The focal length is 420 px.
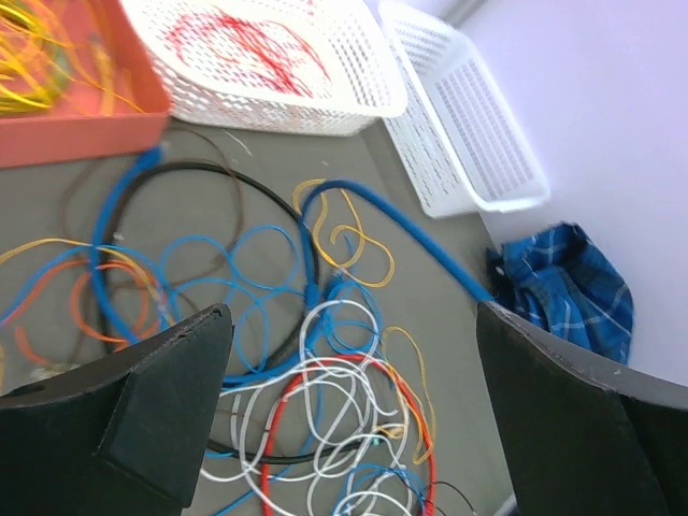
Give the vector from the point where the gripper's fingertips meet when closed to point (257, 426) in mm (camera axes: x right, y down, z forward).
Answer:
(-81, 126, 213)

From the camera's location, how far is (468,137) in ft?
2.552

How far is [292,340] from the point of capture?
0.415m

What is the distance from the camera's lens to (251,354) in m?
0.386

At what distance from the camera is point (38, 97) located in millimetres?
336

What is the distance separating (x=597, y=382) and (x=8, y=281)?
364mm

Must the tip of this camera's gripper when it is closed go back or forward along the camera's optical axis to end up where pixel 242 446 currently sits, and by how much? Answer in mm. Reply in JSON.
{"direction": "forward", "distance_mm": 194}

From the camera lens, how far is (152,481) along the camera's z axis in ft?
0.302

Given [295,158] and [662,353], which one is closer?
[295,158]

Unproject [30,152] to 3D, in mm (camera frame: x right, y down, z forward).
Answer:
(-244, -82, 318)

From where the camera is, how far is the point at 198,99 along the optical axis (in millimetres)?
394

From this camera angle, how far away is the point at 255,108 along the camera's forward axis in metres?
0.432

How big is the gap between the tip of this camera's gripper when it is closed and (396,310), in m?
0.380

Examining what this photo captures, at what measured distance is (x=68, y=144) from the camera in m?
0.331

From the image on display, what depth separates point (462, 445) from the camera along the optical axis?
1.645 feet

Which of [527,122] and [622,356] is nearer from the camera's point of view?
[622,356]

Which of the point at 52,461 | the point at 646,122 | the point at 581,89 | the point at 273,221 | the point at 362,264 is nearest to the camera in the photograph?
the point at 52,461

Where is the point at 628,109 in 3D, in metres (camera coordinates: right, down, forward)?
(0.415, -0.223, 0.618)

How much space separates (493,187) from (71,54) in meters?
0.643

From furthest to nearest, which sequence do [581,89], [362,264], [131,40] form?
1. [581,89]
2. [362,264]
3. [131,40]

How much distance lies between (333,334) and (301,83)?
1.144ft

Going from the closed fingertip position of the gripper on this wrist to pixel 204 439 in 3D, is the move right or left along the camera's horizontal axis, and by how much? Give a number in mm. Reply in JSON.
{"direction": "left", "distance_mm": 44}

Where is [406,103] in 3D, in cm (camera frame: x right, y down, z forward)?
(8.2, -22.2, 59.9)

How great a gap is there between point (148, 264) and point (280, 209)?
0.159 m

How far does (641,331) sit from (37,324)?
0.763 metres

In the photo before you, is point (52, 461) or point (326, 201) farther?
point (326, 201)

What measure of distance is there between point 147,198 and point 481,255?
51.2 centimetres
